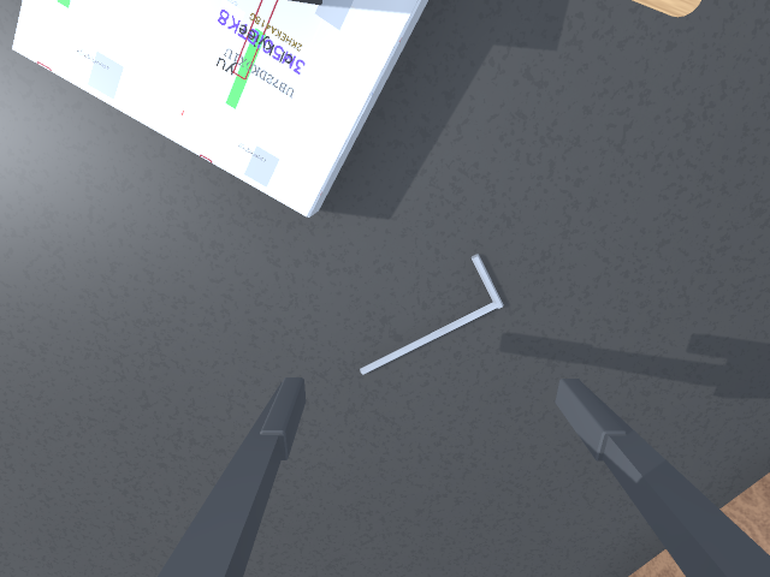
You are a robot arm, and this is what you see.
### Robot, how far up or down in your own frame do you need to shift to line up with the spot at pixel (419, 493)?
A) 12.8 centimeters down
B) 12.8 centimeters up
A) 12.8 centimeters down

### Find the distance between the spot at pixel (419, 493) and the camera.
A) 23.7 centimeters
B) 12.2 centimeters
A) 23.7 centimeters

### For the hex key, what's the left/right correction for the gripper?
1.9 centimeters to the right

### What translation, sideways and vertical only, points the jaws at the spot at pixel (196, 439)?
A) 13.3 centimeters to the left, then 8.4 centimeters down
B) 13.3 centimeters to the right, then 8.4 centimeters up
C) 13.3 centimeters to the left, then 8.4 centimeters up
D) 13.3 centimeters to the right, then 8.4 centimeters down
A) 13.3 centimeters to the left, then 8.4 centimeters down

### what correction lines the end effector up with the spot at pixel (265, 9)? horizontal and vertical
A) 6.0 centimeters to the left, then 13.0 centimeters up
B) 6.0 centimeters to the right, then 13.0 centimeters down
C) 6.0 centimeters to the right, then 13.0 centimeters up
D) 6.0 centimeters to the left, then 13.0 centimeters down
A) 6.0 centimeters to the left, then 13.0 centimeters up

